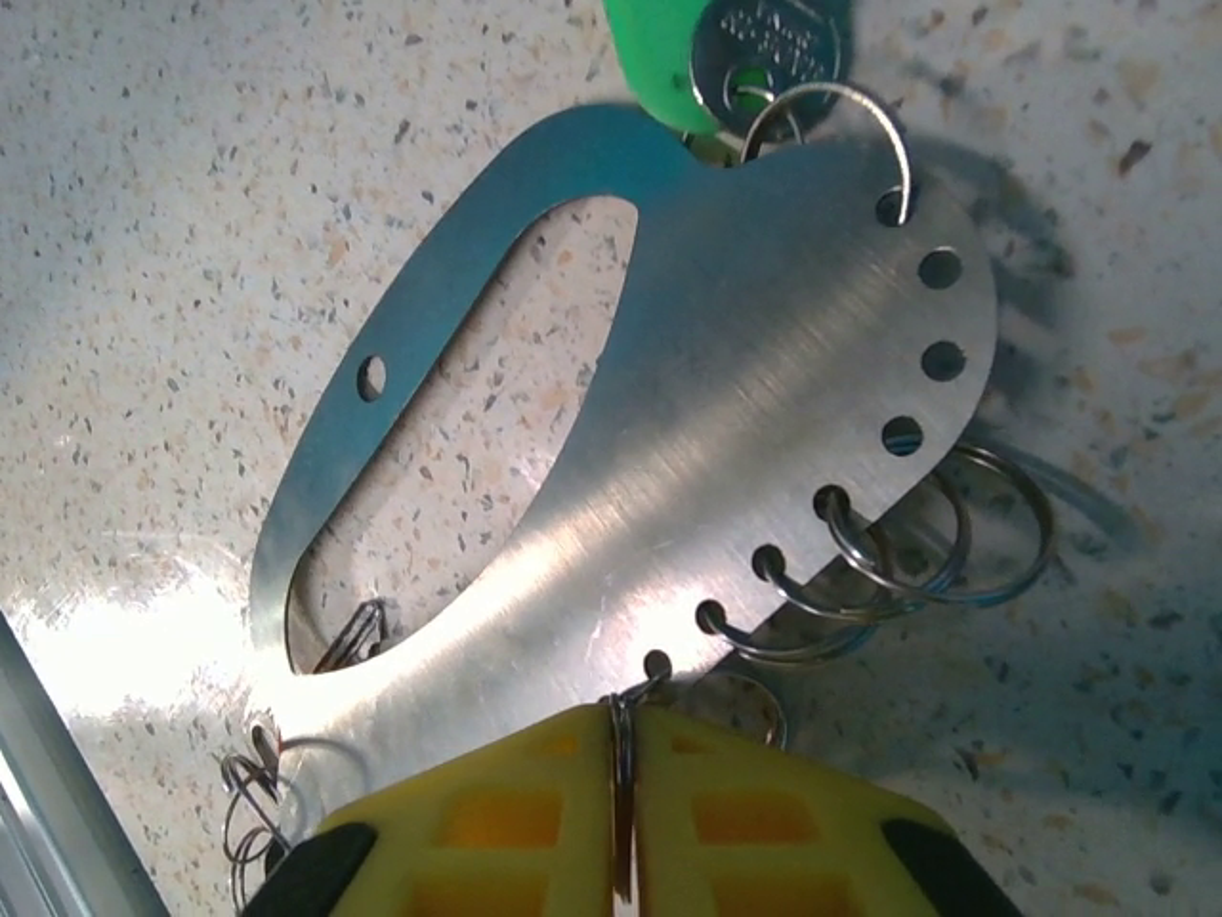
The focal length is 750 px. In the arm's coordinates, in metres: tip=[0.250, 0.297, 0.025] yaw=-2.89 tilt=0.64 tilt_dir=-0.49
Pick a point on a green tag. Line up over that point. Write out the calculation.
Green tag: pixel (652, 29)
Spot straight below the gripper: (663, 714)
Offset right in the image ≈ 0.003 m
Offset up in the image ≈ 0.088 m
Image right, in the arm's axes = (cos(yaw), sin(yaw)) = (cos(-2.89), sin(-2.89)) = (-0.969, -0.249)
Image up, in the arm's axes = (-sin(yaw), cos(yaw)) = (0.249, -0.969)
Move = offset right · image right + offset up · image up = 0.003 · (-0.969, -0.249) + 0.088 · (0.249, -0.969) = (0.019, -0.086) m
Target = tip + move = (0.250, 0.297) + (0.019, -0.086) = (0.269, 0.211) m
Length of the move = √(0.019² + (-0.086)²) = 0.088 m
Lined up before moving (within 0.02 m)? 0.088 ≥ 0.02, so no
